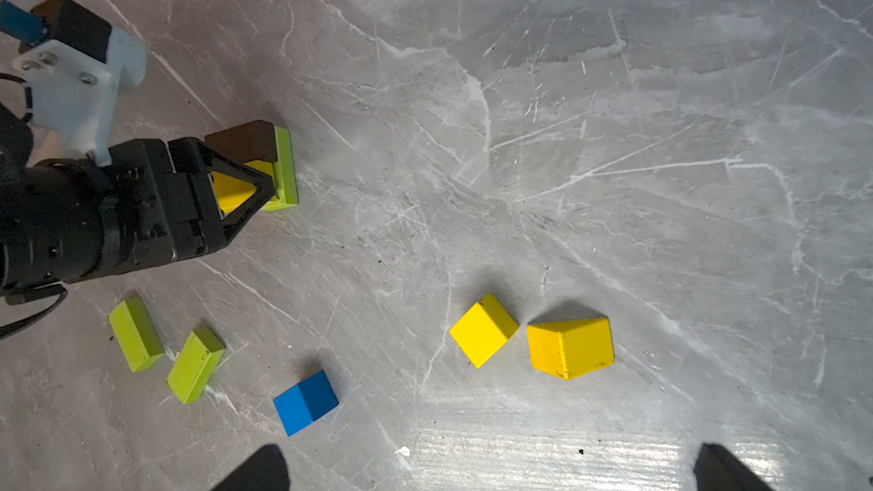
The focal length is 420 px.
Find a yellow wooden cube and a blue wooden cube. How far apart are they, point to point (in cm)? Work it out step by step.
Yellow wooden cube: pixel (571, 346), depth ≈ 25.3 cm
Blue wooden cube: pixel (307, 401), depth ≈ 31.6 cm
Gap across the image ≈ 19.6 cm
Depth gap = 31.6 − 25.3 = 6.3 cm
Distance = √(gap across the image² + depth gap²) = √(19.6² + 6.3²) = 20.6 cm
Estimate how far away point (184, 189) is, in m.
0.24
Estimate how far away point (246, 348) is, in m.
0.37
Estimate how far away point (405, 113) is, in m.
0.31
